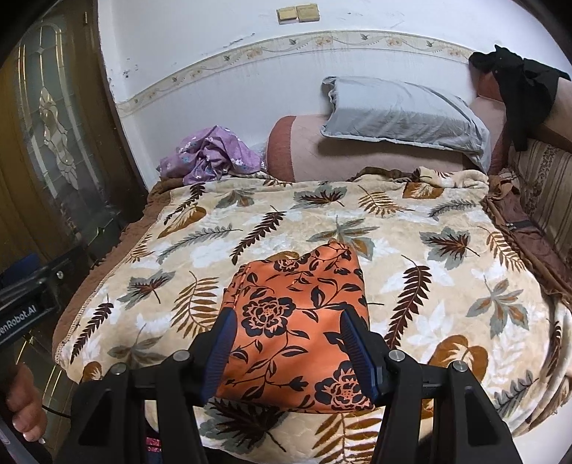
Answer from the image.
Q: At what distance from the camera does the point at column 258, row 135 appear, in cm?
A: 99.9 cm
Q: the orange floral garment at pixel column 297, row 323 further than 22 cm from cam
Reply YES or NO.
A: YES
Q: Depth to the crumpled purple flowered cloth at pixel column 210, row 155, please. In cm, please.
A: 74.8 cm
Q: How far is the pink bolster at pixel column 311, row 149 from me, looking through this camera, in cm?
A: 73.1 cm
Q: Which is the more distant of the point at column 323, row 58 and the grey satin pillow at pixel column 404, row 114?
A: the point at column 323, row 58
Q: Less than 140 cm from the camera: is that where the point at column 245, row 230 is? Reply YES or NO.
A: YES
